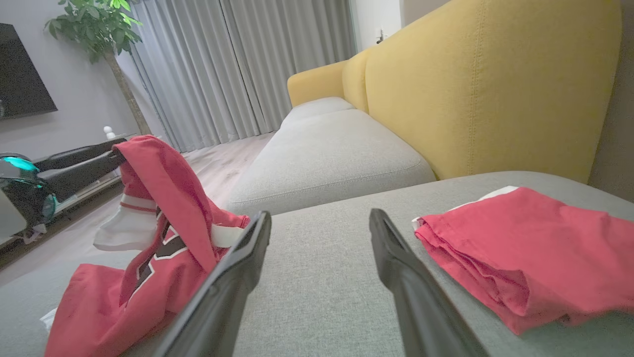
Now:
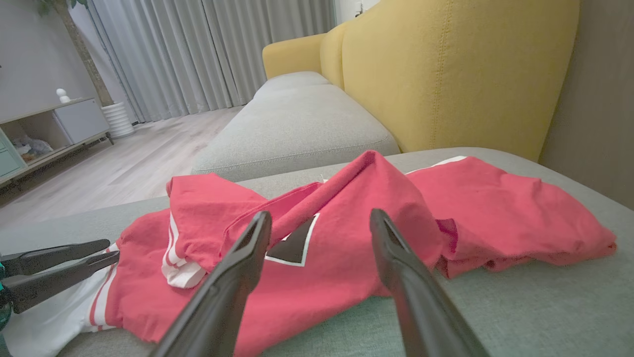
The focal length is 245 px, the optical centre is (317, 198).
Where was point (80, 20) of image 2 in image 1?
[125, 65]
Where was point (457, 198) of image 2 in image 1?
[518, 240]
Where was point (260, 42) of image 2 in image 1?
[285, 73]
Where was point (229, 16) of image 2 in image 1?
[255, 52]
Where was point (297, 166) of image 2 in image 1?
[329, 195]
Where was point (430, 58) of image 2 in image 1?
[463, 82]
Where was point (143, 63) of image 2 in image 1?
[180, 99]
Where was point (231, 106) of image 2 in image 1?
[258, 134]
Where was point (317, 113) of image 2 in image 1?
[346, 140]
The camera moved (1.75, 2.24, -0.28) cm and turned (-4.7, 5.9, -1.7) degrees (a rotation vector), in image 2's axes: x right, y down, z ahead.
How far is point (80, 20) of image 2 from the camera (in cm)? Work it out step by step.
In image 1: (125, 65)
Lens distortion: too large to triangulate
Estimated depth ~ 262.0 cm
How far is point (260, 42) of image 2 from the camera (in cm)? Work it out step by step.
In image 1: (285, 73)
Lens distortion: small
Without the rotation = (285, 73) rotated by (4.7, -5.9, 1.7) degrees = (261, 42)
Shift in x = 261 - 260 = 1 px, too small to triangulate
Estimated depth ~ 308.8 cm
